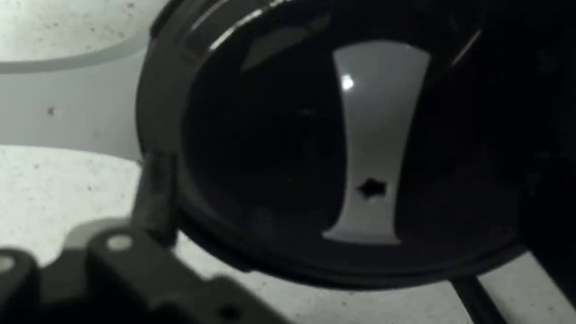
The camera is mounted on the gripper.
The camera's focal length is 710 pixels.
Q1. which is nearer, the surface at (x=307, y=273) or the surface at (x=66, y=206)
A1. the surface at (x=307, y=273)

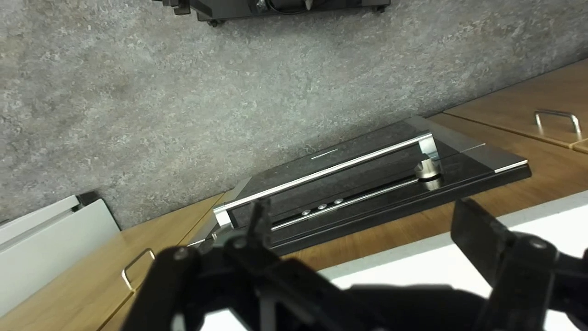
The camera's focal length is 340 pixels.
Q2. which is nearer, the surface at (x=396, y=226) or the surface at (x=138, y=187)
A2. the surface at (x=396, y=226)

